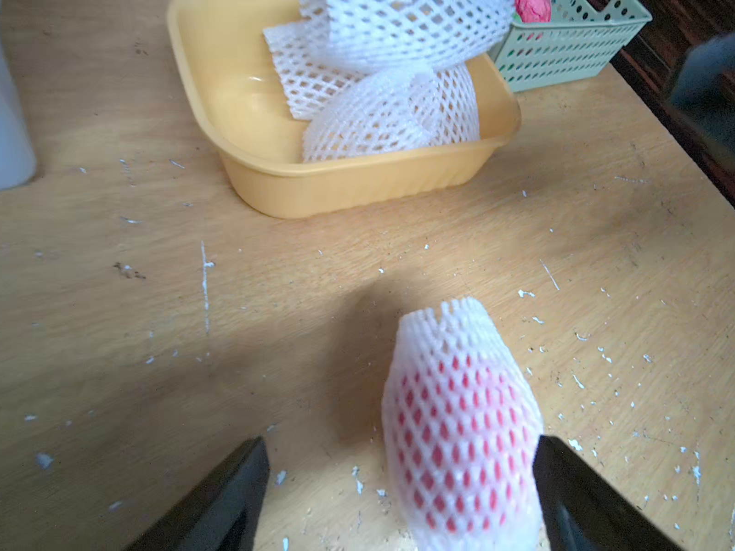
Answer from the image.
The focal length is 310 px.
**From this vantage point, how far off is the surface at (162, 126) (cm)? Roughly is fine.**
Estimated at 25 cm.

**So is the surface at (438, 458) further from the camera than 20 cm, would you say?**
No

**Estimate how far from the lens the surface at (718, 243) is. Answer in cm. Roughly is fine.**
About 36 cm from the camera.

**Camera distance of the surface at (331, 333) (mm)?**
Somewhere near 210 mm.

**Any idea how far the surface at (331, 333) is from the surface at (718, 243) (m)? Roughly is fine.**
That's roughly 0.50 m.

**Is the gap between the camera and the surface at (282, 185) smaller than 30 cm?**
Yes

